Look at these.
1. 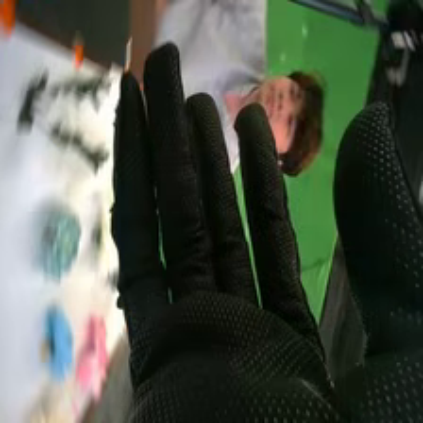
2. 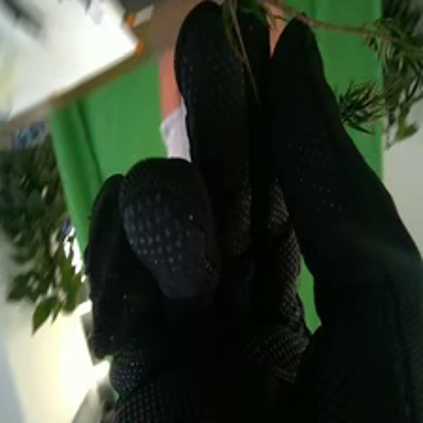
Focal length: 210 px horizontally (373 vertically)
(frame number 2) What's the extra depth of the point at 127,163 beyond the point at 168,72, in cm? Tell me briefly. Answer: Looks like 42.4 cm.
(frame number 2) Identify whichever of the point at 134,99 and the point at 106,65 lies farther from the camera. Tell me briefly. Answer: Probably the point at 134,99.
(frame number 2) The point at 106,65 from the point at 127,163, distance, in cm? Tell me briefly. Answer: About 80.3 cm.
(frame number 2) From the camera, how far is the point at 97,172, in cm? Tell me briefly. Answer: About 110.0 cm.
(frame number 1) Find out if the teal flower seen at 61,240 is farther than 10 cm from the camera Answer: Yes
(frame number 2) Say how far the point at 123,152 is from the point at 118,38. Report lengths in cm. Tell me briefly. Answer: Best guess: 84.7 cm.
